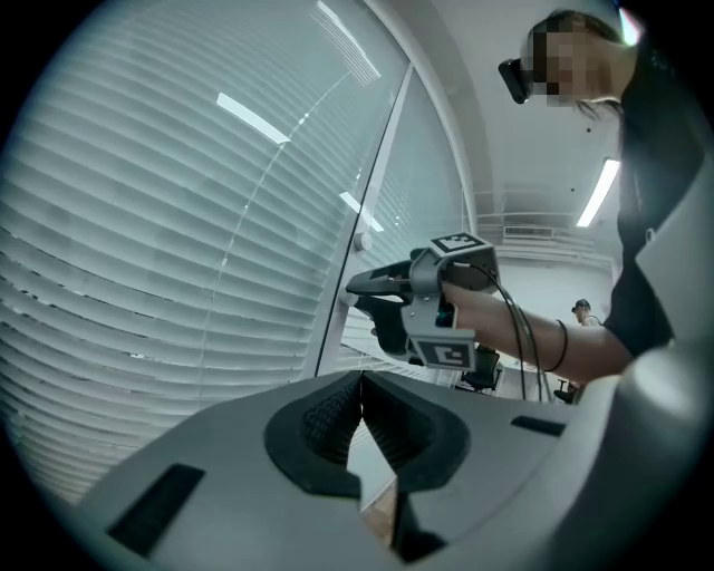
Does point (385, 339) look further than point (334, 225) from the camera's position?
No

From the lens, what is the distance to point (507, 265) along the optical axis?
3.048 metres

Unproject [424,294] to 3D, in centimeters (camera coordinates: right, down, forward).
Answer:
(7.0, 1.0, 17.1)

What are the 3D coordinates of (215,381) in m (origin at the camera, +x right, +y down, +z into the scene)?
(-0.171, 0.116, 0.150)

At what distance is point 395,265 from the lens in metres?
0.214

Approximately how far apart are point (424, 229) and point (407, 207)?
167 mm

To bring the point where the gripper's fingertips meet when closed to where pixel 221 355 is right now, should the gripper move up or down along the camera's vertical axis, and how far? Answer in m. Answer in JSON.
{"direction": "down", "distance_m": 0.028}

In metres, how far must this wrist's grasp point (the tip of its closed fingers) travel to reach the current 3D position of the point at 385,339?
0.122

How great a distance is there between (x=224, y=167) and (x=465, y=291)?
0.315m

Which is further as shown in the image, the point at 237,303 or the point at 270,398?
the point at 237,303

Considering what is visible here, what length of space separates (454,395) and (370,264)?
1.010ft

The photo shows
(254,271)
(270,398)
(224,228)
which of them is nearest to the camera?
(270,398)

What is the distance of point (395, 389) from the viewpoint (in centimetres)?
7.7

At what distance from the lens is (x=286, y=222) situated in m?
0.210

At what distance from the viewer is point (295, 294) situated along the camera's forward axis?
0.230 m

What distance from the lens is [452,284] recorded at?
0.186 metres

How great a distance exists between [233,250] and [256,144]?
14.4 cm

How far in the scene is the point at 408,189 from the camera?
0.490 m

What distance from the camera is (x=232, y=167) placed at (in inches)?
5.76

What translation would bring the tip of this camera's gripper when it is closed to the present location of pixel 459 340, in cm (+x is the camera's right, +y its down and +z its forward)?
(7.5, -0.8, 1.3)

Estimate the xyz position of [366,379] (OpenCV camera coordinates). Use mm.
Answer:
(5, 58, 96)

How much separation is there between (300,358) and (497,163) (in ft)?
12.260

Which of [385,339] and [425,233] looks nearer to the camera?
[385,339]

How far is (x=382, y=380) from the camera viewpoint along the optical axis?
0.089m

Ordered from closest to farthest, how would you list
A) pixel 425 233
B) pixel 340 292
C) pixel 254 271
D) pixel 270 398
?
pixel 270 398 < pixel 254 271 < pixel 340 292 < pixel 425 233

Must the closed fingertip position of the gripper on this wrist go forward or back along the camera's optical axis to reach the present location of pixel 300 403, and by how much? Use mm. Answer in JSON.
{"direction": "back", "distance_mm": 48}

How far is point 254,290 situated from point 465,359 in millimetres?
242
